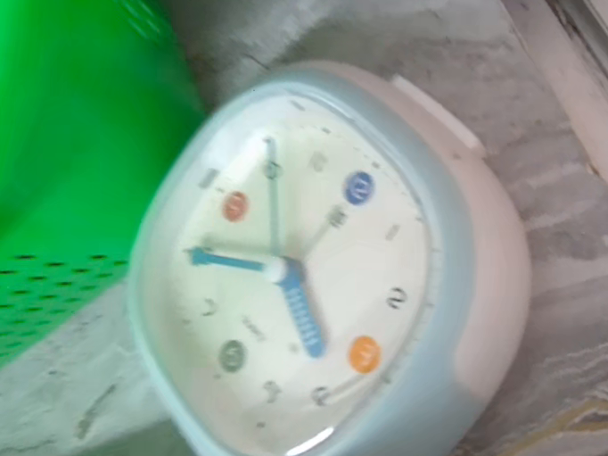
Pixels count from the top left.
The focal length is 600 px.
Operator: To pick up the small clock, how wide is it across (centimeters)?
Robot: 9.9
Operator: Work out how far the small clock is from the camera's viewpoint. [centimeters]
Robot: 14.4
